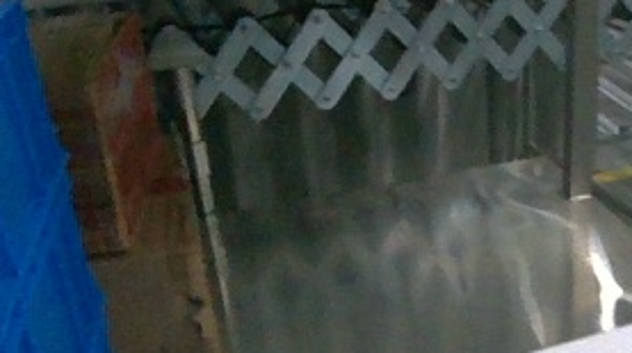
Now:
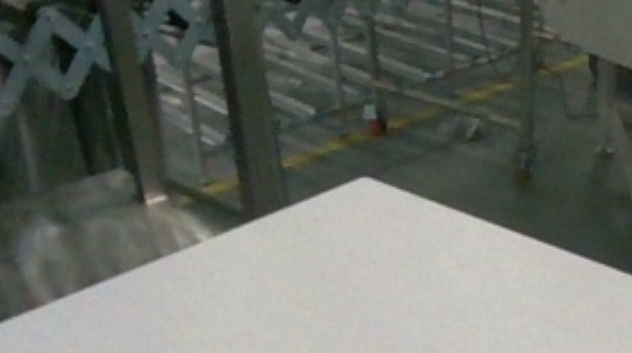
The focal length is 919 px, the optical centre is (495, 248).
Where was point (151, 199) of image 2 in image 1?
[576, 195]
